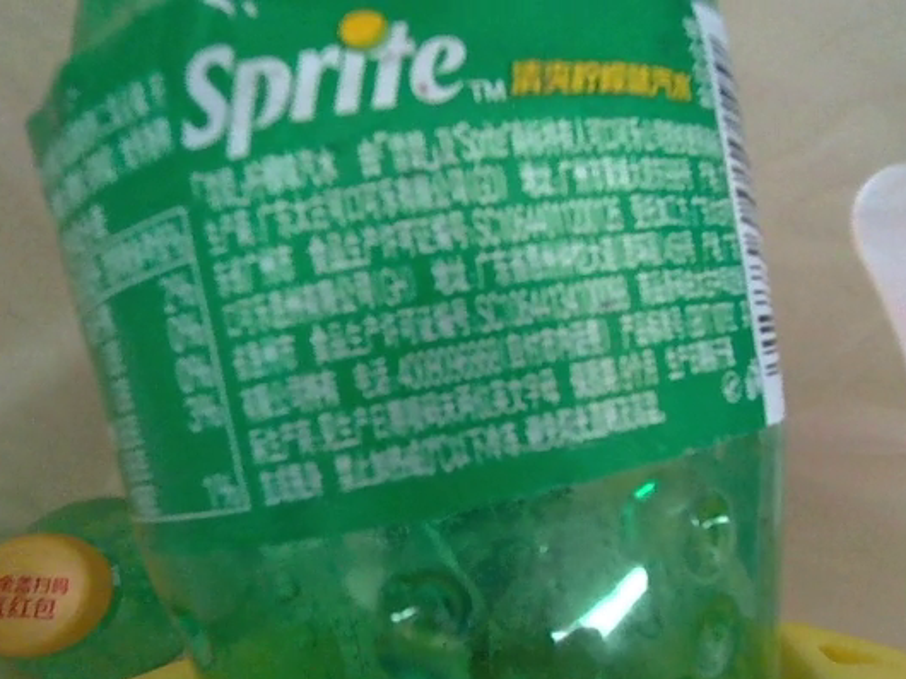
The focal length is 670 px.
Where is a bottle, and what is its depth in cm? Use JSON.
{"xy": [419, 272], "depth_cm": 5.5}
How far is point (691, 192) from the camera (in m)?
0.064
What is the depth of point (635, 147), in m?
0.061
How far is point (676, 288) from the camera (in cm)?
6.3
